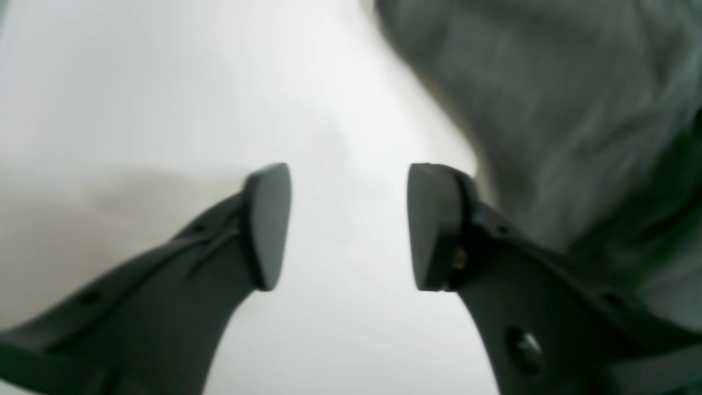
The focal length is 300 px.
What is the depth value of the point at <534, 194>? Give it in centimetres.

18.5 centimetres

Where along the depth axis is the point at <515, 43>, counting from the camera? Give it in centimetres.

18.5 centimetres

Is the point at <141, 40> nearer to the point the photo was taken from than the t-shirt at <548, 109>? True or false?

false

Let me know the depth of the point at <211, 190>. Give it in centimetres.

21.3 centimetres

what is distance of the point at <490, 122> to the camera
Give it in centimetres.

18.8 centimetres

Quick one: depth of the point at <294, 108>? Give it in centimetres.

20.6 centimetres

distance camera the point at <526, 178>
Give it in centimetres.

18.5 centimetres

